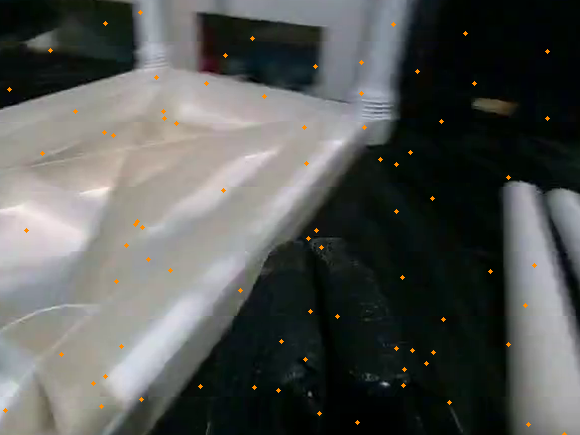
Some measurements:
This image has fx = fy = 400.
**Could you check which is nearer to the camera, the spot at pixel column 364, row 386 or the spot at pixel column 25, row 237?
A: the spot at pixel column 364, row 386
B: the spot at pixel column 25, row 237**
A

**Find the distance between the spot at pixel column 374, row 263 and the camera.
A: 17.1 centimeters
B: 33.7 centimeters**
B

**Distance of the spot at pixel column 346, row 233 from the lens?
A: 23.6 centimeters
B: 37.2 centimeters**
B

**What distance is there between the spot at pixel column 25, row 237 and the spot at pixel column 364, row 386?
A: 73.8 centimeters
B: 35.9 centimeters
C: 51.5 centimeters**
B

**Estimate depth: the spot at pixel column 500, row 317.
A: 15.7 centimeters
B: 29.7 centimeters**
B

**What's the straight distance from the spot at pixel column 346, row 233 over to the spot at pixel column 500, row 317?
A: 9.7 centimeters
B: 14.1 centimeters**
B

